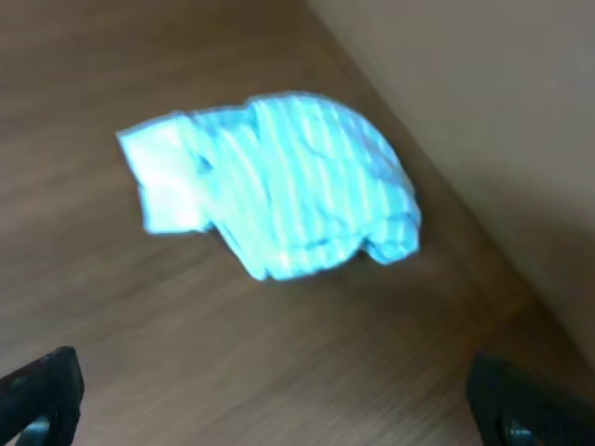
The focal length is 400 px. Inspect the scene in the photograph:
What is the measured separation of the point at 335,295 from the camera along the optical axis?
0.238 meters

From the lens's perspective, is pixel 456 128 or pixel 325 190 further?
pixel 456 128

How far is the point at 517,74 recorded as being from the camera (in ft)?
0.750

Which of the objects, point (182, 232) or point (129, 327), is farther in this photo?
point (182, 232)

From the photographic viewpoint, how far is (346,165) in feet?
0.721

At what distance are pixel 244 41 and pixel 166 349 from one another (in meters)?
0.221

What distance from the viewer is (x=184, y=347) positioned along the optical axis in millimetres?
206

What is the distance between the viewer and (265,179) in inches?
8.51

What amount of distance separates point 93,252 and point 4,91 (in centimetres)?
11.6

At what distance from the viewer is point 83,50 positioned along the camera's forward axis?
0.256 meters

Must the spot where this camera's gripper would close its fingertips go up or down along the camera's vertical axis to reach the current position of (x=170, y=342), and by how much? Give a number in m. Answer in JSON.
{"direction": "down", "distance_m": 0.027}

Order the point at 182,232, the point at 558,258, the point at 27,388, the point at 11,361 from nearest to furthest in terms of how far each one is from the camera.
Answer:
the point at 27,388
the point at 11,361
the point at 182,232
the point at 558,258

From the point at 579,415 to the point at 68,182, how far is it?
240 mm

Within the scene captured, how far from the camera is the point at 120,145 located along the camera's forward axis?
9.38 inches

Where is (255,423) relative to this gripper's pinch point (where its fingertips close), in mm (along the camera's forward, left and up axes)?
(107, 18, -66)

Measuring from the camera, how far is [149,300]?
8.27 inches

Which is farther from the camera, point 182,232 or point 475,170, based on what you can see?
point 475,170

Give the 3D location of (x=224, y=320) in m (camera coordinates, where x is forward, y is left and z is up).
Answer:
(0.217, 0.039, -0.053)

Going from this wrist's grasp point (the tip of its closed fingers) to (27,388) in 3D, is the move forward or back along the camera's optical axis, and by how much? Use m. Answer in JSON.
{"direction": "back", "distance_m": 0.022}

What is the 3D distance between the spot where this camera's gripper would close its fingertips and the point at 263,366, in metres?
0.126

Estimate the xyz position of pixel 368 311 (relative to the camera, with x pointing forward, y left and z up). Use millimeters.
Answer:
(240, -42, -53)

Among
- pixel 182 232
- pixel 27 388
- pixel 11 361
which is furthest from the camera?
pixel 182 232

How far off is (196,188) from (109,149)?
6.1 centimetres

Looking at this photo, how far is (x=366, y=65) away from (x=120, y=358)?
0.263 metres

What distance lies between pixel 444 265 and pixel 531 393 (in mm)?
199

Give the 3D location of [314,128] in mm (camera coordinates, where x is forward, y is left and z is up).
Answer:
(223, -9, 52)

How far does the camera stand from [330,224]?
215 millimetres
